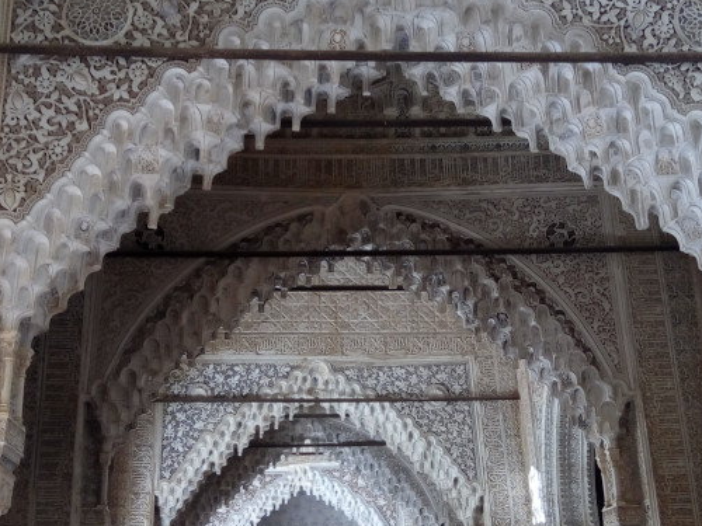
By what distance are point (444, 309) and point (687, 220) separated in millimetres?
5621

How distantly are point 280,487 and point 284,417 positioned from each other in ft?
21.5

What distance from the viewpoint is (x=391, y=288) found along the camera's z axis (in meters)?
9.85

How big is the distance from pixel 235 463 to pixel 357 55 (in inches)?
361

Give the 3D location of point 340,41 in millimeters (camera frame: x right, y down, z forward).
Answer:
(-57, -1127, 5473)

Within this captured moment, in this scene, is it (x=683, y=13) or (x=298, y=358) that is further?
(x=298, y=358)

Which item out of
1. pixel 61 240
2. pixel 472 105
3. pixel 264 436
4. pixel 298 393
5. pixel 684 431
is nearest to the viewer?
pixel 61 240

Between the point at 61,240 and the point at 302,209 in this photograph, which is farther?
the point at 302,209

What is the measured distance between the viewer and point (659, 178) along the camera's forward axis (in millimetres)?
5530

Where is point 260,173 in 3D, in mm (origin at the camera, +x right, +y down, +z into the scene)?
(-709, -700, 8334)

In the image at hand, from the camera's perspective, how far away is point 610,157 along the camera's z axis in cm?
564

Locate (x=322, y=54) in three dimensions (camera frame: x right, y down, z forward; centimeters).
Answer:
(-14, -102, 525)

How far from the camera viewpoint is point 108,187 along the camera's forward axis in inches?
200

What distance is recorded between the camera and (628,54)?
5.32m

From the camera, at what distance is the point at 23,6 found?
5.19 m

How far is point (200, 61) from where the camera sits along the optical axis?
16.9 ft

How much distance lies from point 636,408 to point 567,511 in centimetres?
289

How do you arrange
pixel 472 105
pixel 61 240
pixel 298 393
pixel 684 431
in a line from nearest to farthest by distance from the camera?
pixel 61 240 → pixel 472 105 → pixel 684 431 → pixel 298 393

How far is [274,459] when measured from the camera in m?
13.9

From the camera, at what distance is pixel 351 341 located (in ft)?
36.0

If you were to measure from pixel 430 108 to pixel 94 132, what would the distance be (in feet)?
12.3

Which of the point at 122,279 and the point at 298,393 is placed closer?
the point at 122,279

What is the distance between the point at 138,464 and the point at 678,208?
22.2 feet
